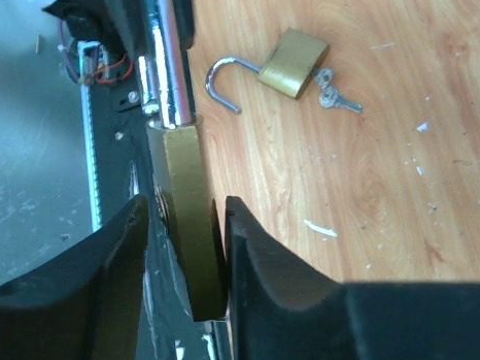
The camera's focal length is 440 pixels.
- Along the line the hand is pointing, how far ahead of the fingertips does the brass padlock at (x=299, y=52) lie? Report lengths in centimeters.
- 29.7 centimeters
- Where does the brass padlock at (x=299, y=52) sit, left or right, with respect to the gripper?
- right
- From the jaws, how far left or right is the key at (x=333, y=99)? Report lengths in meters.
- right: 0.135 meters
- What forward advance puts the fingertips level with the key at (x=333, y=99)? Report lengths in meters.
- 0.250 meters
